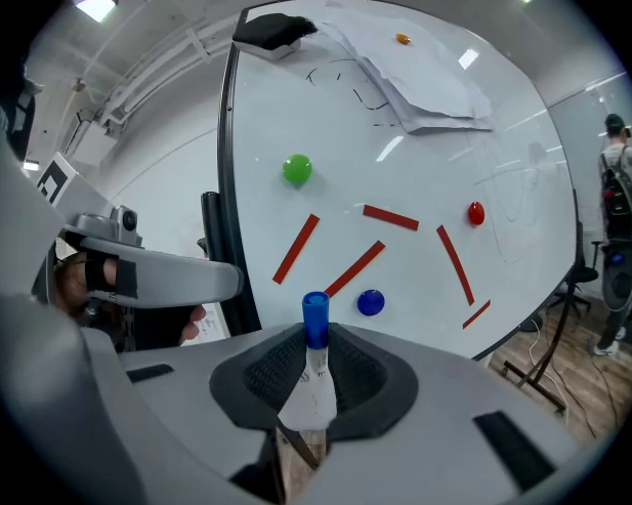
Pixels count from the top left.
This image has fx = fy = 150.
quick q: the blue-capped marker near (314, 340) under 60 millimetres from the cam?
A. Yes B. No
B
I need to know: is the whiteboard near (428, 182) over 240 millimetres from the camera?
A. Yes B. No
B
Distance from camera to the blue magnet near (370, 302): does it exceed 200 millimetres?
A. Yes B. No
B
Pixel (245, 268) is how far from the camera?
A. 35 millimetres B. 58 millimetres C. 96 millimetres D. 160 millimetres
D
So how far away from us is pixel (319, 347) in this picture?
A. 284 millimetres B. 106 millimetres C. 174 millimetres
B
